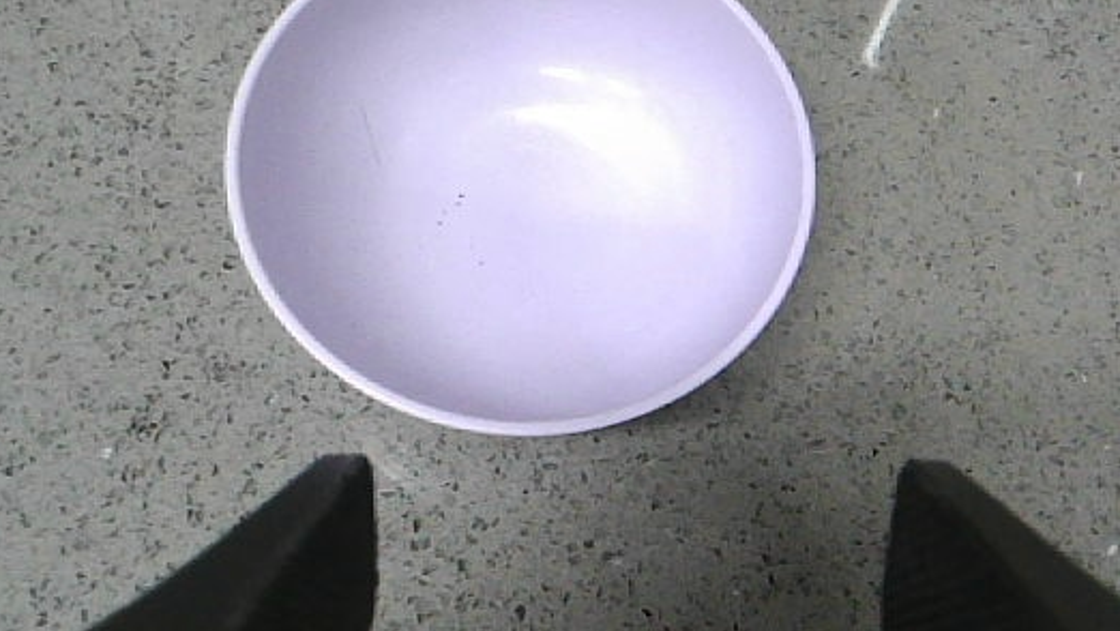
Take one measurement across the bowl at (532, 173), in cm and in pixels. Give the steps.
Actual size ≈ 13.2 cm
Endpoints: (226, 173), (812, 173)
Size in pixels = 812 − 226 = 586 px
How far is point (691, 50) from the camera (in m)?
0.28
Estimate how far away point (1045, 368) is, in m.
0.31
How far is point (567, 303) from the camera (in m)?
0.28
